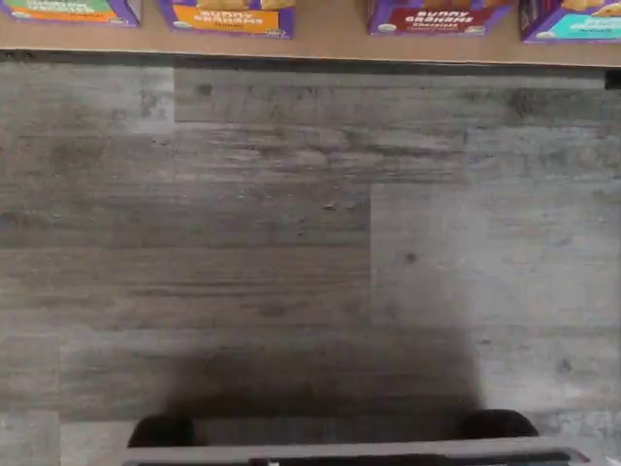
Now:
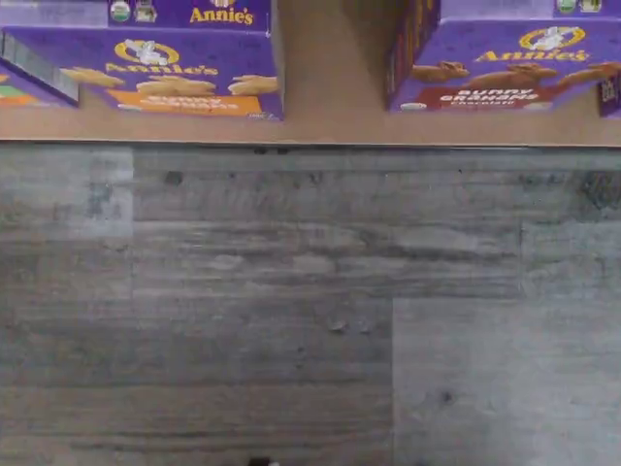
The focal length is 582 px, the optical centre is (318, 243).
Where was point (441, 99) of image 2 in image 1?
[406, 20]
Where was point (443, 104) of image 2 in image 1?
[408, 25]
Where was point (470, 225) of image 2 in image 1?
[428, 129]
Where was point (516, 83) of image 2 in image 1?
[456, 5]
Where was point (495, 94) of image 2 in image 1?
[443, 16]
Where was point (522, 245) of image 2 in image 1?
[467, 144]
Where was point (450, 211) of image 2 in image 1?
[414, 118]
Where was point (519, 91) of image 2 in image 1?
[459, 14]
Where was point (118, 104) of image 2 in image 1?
[175, 21]
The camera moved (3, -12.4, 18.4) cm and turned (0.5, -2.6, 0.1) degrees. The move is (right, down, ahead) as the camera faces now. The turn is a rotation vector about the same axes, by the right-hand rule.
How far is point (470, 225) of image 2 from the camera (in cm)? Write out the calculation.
Match in image 1: (428, 129)
Lens distortion: small
Without the rotation = (428, 129) rotated by (-0.5, 2.6, -0.1) degrees = (455, 133)
Shift in y = 133 - 225 = -92 px
Pixels from centre = 133 - 243 = -110 px
Depth = (focal length × move down - pixels from centre × move ahead) / shift = (582 × (-12.4) - (-110) × 18.4) / (-92) = (-7216.8 - (-2024)) / (-92) = -5192.8 / (-92) = 56.4 cm
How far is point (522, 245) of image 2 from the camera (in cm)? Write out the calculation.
Match in image 1: (467, 144)
Lens distortion: small
Without the rotation = (467, 144) rotated by (-0.5, 2.6, -0.1) degrees = (495, 148)
Shift in y = 148 - 245 = -97 px
Pixels from centre = 148 - 243 = -95 px
Depth = (focal length × move down - pixels from centre × move ahead) / shift = (582 × (-12.4) - (-95) × 18.4) / (-97) = (-7216.8 - (-1748)) / (-97) = -5468.8 / (-97) = 56.4 cm
